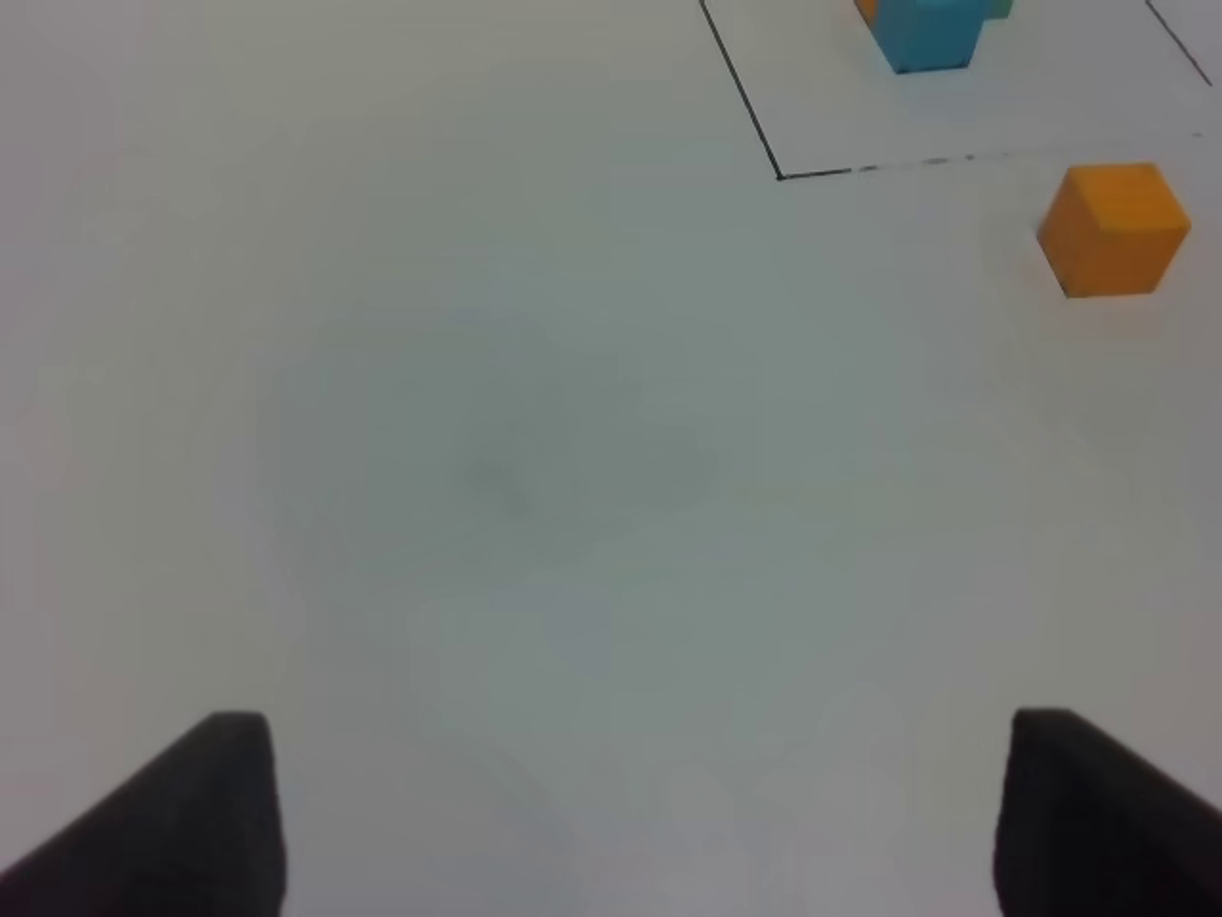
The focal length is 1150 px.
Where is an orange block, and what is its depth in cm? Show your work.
Position in the image: (1114, 230)
Edge pixels: (1111, 164), (1118, 294)
Size in pixels = √((1118 − 1111)² + (294 − 164)²) = 130 px
Actual size ≈ 5.4 cm
Distance from the camera = focal length × actual size / size in pixels = 1150 × 5.4 / 130 = 47.8 cm
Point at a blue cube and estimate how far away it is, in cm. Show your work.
Position in the image: (919, 33)
Edge pixels: (875, 37), (978, 37)
Size in pixels = 978 − 875 = 103 px
Actual size ≈ 5.1 cm
Distance from the camera = focal length × actual size / size in pixels = 1150 × 5.1 / 103 = 56.9 cm
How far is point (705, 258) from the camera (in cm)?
50.0
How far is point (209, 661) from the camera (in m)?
0.37
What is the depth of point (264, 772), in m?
0.12
